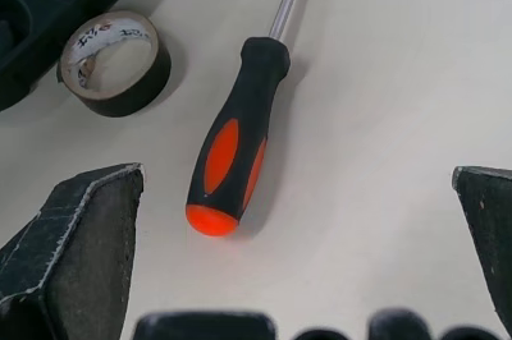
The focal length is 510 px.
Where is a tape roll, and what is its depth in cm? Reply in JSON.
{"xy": [115, 63], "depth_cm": 24.6}
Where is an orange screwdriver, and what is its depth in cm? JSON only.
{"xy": [229, 161], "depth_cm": 20.1}
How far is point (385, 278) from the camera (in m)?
0.18
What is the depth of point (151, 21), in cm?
25.6
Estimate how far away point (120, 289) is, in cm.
8.6
